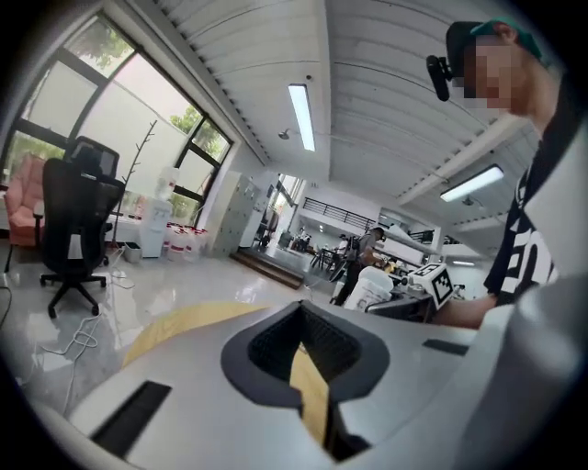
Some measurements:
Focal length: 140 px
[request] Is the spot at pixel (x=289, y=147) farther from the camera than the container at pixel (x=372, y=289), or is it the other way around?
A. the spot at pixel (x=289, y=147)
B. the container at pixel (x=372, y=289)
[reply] A.
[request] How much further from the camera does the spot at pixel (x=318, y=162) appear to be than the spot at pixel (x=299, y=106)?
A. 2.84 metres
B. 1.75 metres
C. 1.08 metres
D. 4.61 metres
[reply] B.
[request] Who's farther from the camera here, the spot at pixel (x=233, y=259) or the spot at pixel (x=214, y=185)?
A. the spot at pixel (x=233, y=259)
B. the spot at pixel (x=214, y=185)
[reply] A.
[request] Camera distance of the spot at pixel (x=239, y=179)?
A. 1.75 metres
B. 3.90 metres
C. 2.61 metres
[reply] C.
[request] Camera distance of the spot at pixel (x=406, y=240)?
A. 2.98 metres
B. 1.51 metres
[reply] A.
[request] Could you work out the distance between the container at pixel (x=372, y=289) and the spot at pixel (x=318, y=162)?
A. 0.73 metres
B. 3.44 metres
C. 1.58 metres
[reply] B.
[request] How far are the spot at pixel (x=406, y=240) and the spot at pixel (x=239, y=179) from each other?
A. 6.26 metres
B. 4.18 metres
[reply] B.
